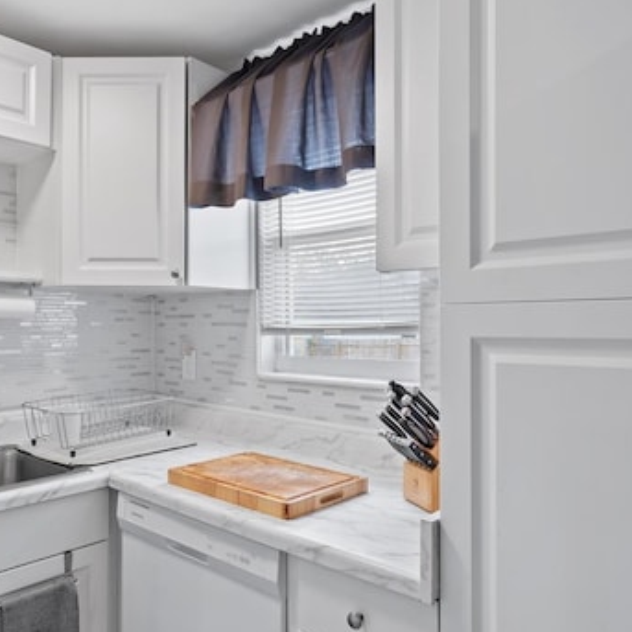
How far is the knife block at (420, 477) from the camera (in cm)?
152.6
